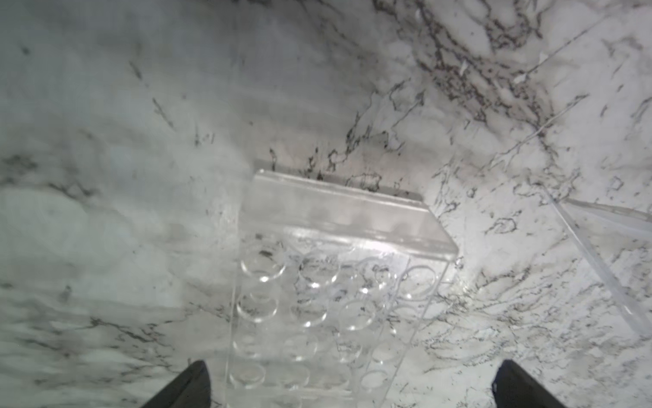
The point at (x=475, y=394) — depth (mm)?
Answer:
199 mm, roughly.
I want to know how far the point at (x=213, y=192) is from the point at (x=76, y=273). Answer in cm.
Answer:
It comes to 7.3 cm.
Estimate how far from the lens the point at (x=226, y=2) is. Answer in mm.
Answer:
It's about 97 mm away.
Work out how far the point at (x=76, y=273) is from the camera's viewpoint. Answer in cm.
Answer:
Looks like 13.7 cm.
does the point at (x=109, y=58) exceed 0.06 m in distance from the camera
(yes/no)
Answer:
Yes.
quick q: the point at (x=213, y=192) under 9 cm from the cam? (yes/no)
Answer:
No.
